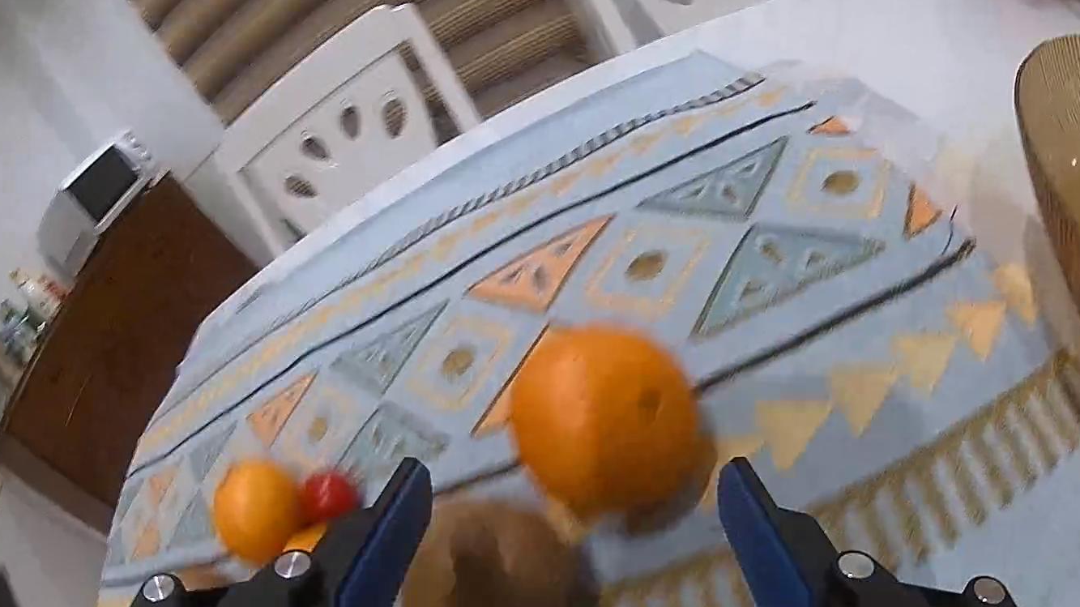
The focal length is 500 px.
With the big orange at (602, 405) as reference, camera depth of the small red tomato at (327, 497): farther.
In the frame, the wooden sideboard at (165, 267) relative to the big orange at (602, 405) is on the left.
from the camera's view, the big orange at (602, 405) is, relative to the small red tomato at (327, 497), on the right.
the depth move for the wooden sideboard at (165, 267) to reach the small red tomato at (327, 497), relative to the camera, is closer
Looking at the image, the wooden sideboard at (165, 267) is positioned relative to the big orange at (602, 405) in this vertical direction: up.
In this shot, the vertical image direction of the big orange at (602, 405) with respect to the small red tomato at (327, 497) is up.
